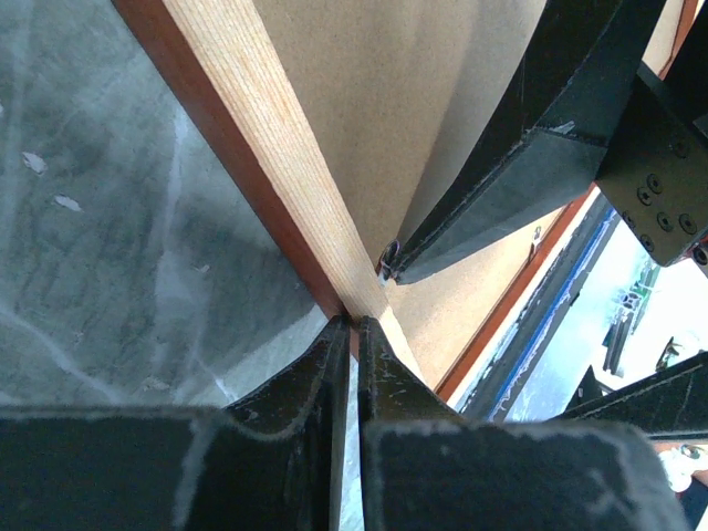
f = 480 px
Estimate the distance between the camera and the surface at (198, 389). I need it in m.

0.134 m.

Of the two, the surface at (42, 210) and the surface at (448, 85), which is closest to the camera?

The surface at (42, 210).

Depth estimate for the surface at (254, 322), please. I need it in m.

0.140 m.

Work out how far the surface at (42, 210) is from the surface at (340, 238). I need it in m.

0.063 m.

